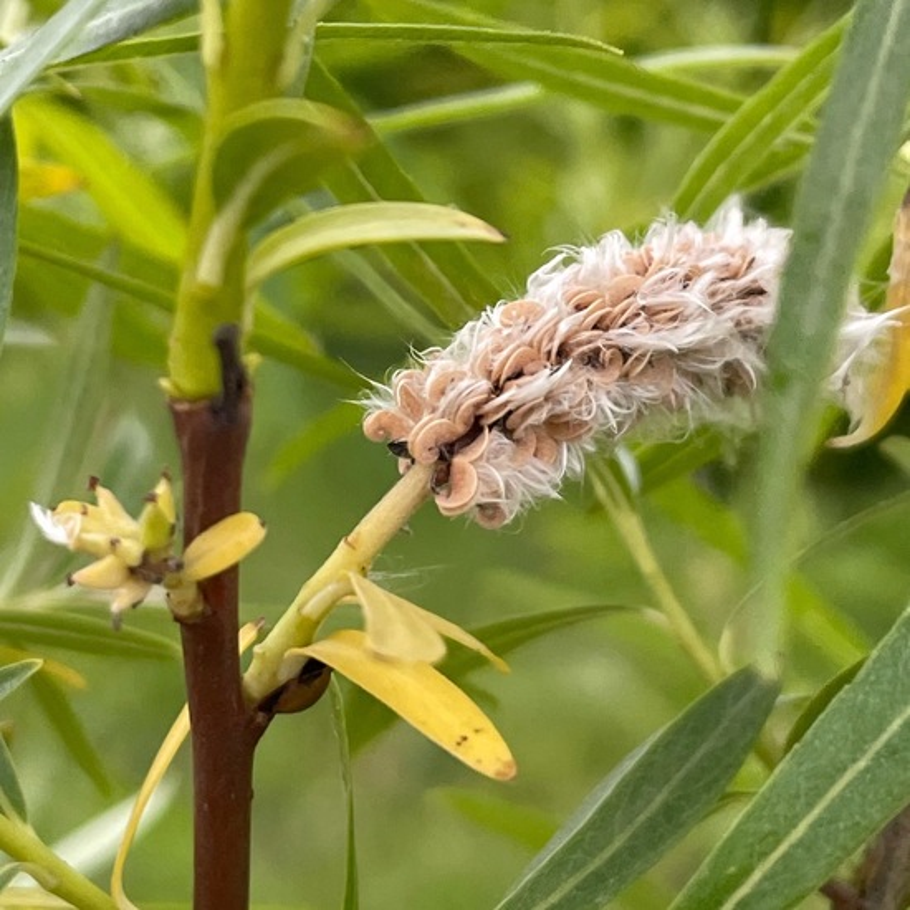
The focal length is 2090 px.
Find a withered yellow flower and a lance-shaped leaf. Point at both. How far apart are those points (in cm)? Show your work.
Withered yellow flower: pixel (144, 546), depth ≈ 12.3 cm
Lance-shaped leaf: pixel (364, 232), depth ≈ 11.6 cm
Offset in the image plane ≈ 2.2 cm
Depth offset = 12.3 - 11.6 = 0.7 cm
Distance = √(offset in the image plane² + depth offset²) = √(2.2² + 0.7²) = 2.3 cm
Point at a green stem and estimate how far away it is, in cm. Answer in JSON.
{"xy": [335, 581], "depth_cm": 12.9}
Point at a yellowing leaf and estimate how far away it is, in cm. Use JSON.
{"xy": [419, 700], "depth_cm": 12.7}
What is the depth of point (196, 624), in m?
0.12
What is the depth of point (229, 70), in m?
0.12
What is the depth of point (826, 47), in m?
0.16
